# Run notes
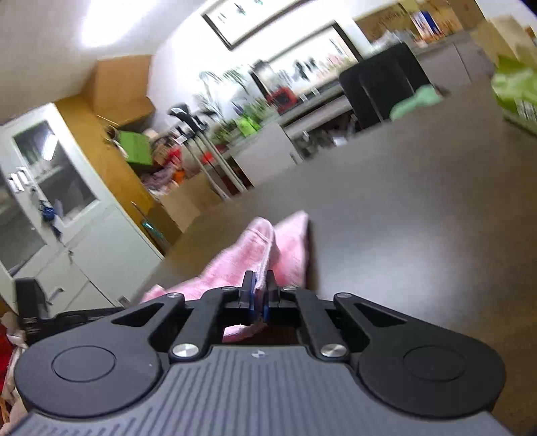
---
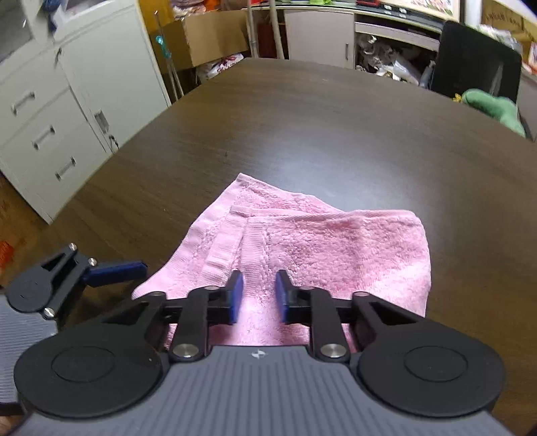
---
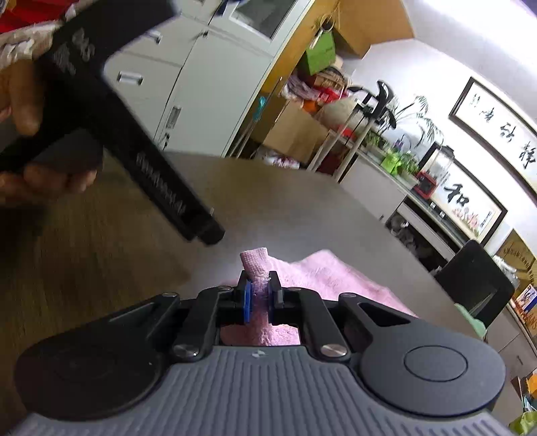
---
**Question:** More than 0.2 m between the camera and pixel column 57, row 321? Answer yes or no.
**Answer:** no

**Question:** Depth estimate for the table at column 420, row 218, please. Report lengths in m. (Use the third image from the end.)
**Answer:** 0.20

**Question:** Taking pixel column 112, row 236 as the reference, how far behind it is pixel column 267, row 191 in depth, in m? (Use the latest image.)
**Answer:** 0.21

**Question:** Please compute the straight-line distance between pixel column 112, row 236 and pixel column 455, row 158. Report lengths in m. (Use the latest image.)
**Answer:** 2.23

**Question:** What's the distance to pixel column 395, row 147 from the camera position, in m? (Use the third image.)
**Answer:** 1.69

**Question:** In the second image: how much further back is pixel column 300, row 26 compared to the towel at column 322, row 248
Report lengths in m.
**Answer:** 0.96

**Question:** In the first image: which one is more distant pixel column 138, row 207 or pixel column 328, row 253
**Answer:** pixel column 138, row 207

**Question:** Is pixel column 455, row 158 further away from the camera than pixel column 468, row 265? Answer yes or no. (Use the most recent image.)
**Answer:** yes

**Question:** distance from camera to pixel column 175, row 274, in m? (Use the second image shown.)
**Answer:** 0.20

